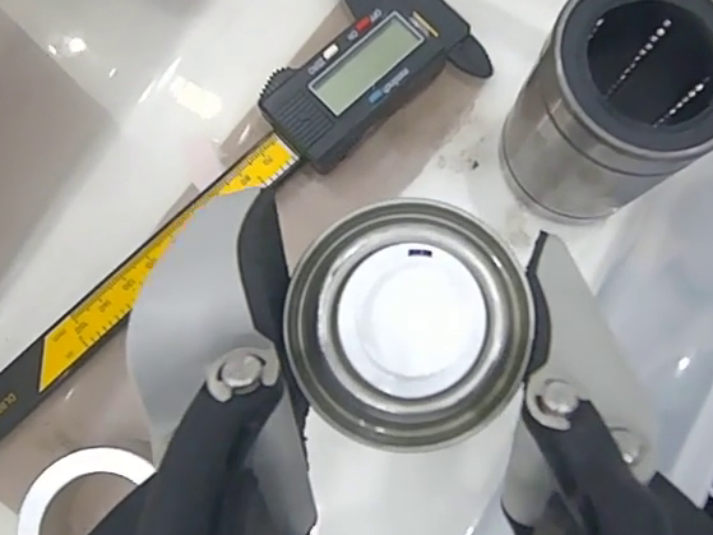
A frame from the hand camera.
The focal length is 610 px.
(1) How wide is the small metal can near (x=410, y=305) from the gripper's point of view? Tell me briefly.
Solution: The small metal can near (x=410, y=305): about 1.7 in.
